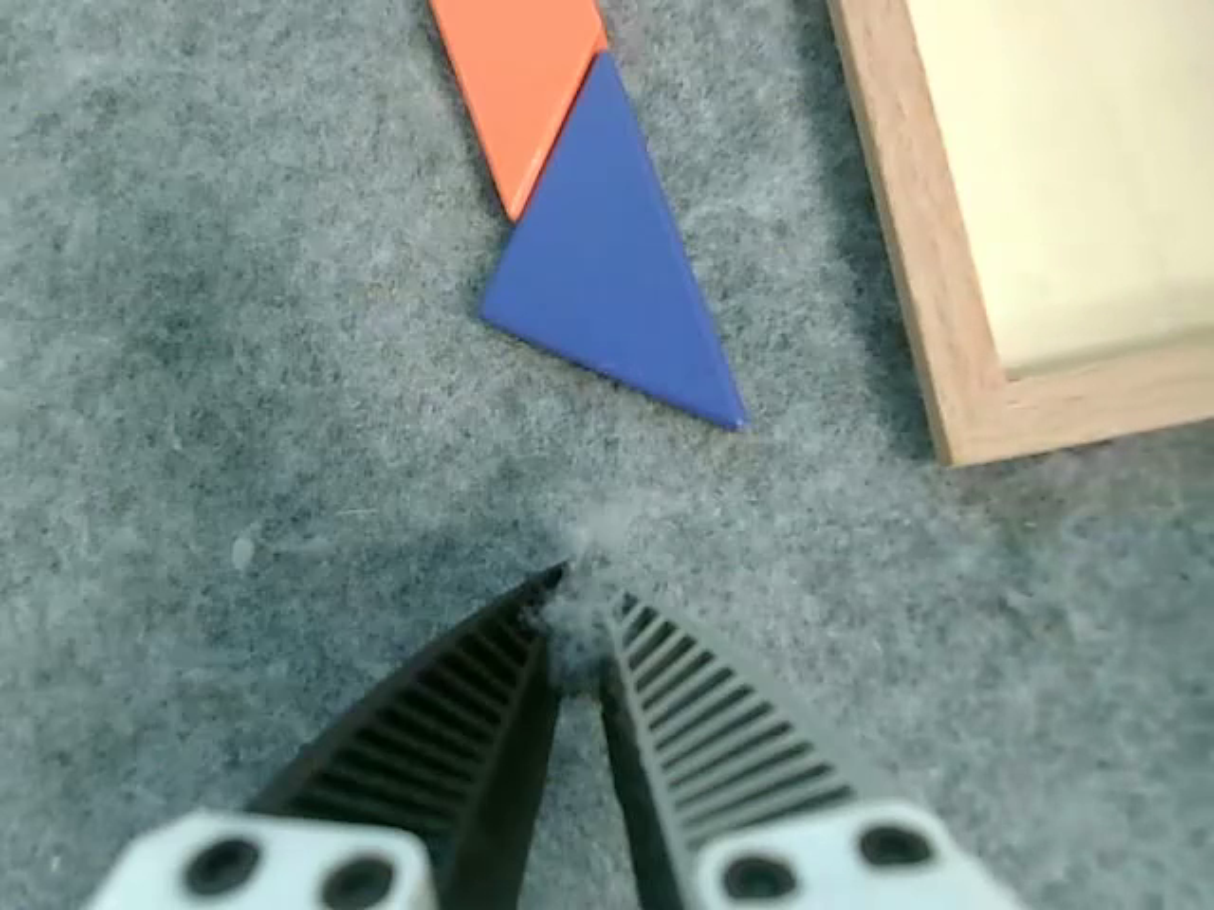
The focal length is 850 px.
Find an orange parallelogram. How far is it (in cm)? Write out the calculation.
Position in the image: (520, 55)
Opposite edges: (471, 110), (589, 68)
Apparent span = sqrt((589 - 471)^2 + (110 - 68)^2) = 125 px
True span: about 2.1 cm
Distance = focal length * true span / apparent span = 850 * 2.1 / 125 = 14.3 cm
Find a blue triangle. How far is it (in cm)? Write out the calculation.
Position in the image: (596, 285)
Opposite edges: (482, 310), (678, 237)
Apparent span = sqrt((678 - 482)^2 + (310 - 237)^2) = 209 px
True span: about 3.4 cm
Distance = focal length * true span / apparent span = 850 * 3.4 / 209 = 13.8 cm
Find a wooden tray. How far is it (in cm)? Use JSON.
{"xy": [1038, 131], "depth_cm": 13.3}
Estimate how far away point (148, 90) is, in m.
0.172
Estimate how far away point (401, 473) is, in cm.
15.0
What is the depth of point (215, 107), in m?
0.168
